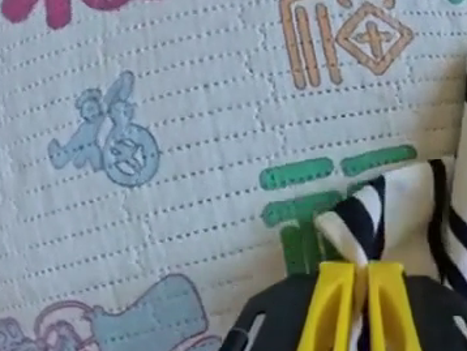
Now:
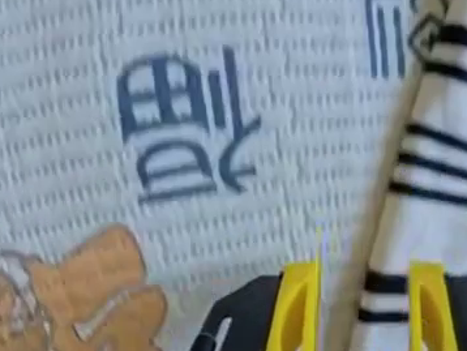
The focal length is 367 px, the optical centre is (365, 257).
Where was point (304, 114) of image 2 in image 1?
out of view
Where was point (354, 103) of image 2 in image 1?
out of view
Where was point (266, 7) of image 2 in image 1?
out of view
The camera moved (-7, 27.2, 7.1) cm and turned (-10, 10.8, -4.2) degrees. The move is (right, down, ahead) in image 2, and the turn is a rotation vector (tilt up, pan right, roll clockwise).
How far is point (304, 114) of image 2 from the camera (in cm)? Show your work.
Same point in image 1: out of view, so can't triangulate
Depth: about 16.6 cm
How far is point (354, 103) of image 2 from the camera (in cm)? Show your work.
Same point in image 1: out of view, so can't triangulate
Depth: about 17.4 cm
